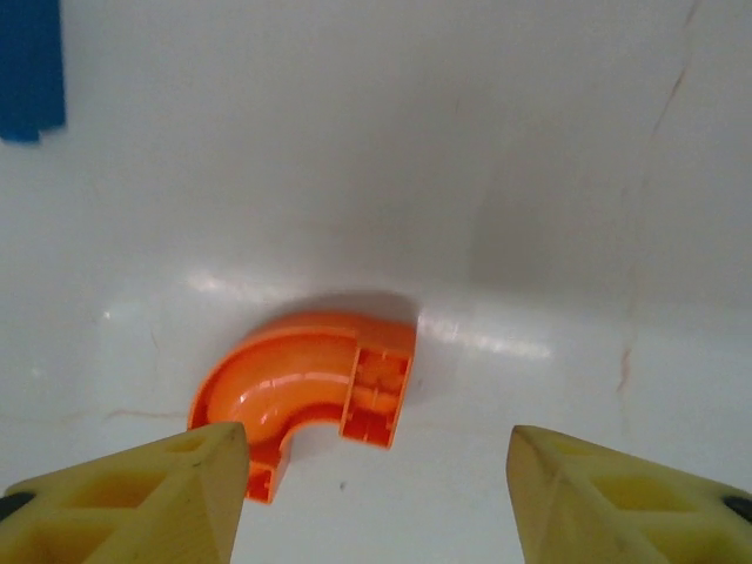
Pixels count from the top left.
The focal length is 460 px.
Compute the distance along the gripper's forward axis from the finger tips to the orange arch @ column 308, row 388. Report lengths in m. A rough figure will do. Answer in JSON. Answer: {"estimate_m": 0.04}
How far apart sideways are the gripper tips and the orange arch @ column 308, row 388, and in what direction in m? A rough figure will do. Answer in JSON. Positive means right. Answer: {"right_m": -0.02}
